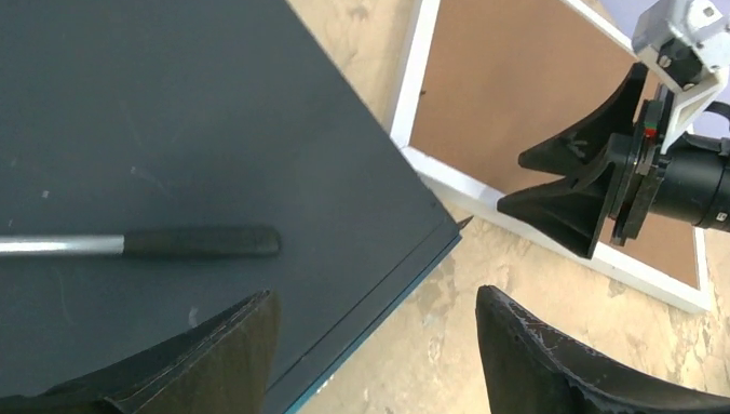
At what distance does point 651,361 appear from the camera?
0.470 meters

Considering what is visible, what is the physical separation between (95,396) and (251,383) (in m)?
0.055

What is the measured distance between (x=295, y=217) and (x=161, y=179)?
0.256 feet

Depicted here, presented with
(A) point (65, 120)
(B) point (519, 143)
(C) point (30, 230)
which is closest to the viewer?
(C) point (30, 230)

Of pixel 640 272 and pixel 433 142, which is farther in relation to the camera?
pixel 640 272

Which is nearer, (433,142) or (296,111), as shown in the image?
(296,111)

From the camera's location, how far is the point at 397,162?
0.345 metres

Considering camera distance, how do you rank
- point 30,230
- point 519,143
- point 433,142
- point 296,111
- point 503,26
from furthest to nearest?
1. point 503,26
2. point 519,143
3. point 433,142
4. point 296,111
5. point 30,230

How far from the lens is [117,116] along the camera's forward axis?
10.49 inches

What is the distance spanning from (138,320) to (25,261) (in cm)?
5.7

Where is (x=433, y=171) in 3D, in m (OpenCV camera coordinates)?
(0.057, -0.029, 0.382)

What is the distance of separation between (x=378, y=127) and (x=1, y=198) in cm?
22.2

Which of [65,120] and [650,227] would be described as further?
[650,227]

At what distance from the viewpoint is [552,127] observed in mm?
481

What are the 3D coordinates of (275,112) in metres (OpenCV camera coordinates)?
(-0.058, -0.062, 0.312)

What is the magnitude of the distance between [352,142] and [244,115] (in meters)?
0.075

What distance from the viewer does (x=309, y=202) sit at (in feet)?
0.993

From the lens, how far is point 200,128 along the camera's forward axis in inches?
11.23

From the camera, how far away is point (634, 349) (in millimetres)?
463

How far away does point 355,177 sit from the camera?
324mm

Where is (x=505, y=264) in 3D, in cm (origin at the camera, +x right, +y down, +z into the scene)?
(13.0, 5.3, 41.9)

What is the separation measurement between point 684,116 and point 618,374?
240 millimetres

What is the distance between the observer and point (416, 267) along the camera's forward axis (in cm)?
32.5
